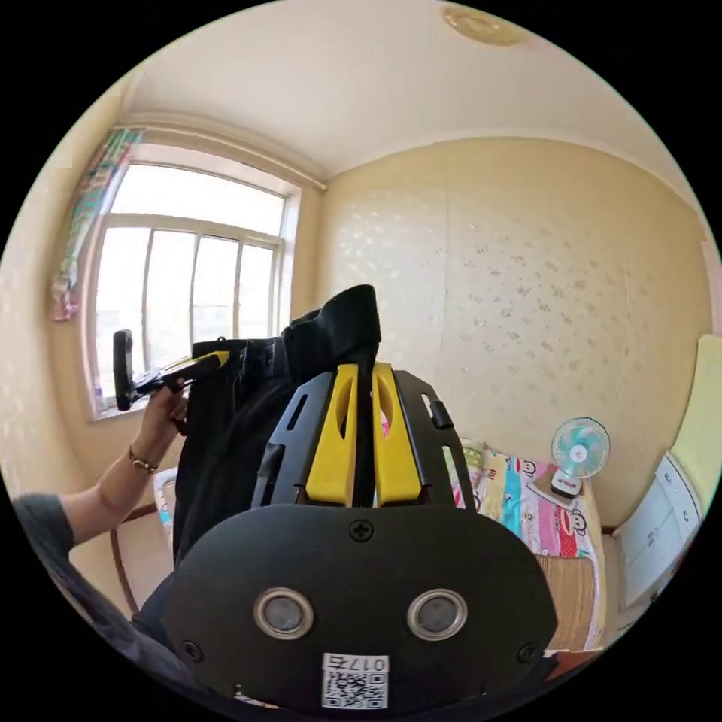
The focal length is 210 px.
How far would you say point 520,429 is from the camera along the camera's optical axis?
114.0 cm

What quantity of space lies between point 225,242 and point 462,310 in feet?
6.679

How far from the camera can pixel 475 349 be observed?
4.240ft

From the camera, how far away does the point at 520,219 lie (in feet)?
3.157

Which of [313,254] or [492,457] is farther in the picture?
[313,254]

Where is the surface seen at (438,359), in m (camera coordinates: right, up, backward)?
(0.558, 0.068, -1.457)

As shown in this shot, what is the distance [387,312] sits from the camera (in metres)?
1.658

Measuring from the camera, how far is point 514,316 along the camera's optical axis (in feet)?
3.661

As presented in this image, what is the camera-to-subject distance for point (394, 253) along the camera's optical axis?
5.077 ft

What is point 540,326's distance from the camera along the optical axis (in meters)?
1.024

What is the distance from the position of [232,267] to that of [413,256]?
1.558 metres

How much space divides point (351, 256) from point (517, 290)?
140.3cm

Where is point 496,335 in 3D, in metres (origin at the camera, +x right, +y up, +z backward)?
(0.882, 0.218, -1.201)

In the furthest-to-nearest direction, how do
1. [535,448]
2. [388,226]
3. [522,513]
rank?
[388,226], [535,448], [522,513]

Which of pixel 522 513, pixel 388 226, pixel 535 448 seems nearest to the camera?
pixel 522 513

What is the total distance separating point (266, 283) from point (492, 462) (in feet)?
7.941

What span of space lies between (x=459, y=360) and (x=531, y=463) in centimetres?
88.6

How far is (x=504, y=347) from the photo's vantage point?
1178 mm

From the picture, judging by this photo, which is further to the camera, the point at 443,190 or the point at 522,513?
the point at 443,190

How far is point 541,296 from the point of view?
991 millimetres

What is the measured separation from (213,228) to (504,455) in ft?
9.455

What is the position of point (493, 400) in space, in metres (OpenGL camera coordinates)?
(0.887, -0.209, -1.243)
